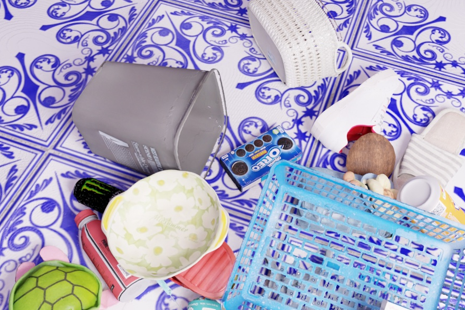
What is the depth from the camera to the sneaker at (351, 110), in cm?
100.8
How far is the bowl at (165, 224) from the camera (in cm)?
79.5
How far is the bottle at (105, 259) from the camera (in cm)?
83.0
